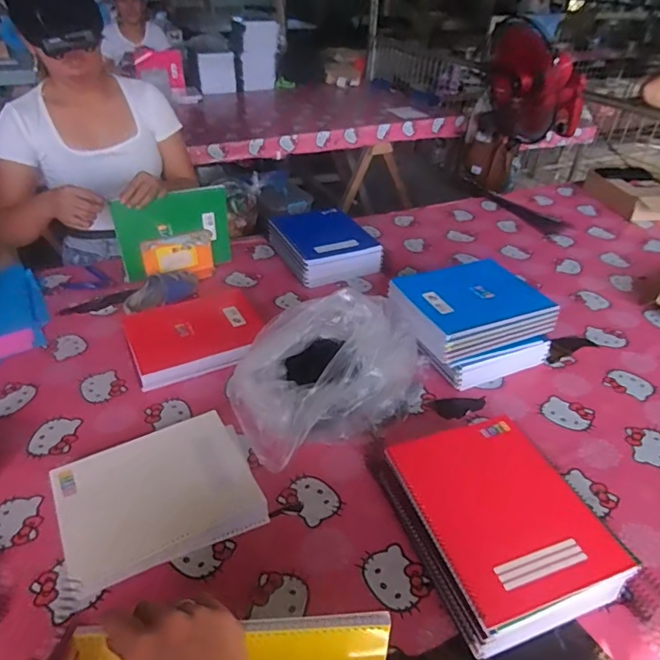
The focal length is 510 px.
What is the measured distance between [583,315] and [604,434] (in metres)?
0.373

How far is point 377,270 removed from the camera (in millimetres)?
1294

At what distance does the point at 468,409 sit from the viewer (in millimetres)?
902

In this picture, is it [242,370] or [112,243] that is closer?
[242,370]

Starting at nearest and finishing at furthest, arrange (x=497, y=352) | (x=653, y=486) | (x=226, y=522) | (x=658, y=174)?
(x=226, y=522) < (x=653, y=486) < (x=497, y=352) < (x=658, y=174)

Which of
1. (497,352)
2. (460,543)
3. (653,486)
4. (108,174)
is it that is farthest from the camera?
(108,174)

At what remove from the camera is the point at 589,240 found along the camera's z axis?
1.490 m

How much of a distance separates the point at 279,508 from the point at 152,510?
0.178 m

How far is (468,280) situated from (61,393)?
0.811 m

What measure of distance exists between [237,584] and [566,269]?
112.7 centimetres

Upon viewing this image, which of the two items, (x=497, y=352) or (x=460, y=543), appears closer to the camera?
(x=460, y=543)

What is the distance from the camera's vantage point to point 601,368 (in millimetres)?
1006

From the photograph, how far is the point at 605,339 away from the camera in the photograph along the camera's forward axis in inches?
42.64

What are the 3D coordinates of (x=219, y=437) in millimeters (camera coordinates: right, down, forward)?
(-172, 167, 787)

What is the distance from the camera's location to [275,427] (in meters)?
0.754

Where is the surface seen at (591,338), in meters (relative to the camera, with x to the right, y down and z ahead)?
(0.560, 0.018, 1.084)

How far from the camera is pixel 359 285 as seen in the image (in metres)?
1.254

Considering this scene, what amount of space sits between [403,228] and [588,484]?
951 mm

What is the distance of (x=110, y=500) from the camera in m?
0.718

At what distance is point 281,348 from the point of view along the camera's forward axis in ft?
2.728

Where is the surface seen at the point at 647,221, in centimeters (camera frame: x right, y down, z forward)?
(99.9, -34.1, 159.1)

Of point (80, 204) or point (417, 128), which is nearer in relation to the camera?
point (80, 204)

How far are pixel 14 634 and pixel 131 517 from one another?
0.175 metres
